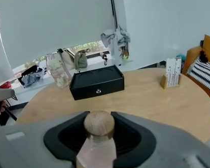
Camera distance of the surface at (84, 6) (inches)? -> The camera is 27.0 inches from the surface at (84, 6).
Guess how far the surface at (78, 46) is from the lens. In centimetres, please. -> Estimated at 100.0 centimetres.
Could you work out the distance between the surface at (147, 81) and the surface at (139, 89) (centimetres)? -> Somewhere around 8.5 centimetres.
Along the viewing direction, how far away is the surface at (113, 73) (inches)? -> Depth: 14.9 inches.
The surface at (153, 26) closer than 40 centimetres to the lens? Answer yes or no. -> No
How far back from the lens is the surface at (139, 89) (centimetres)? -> Around 35.5 centimetres.
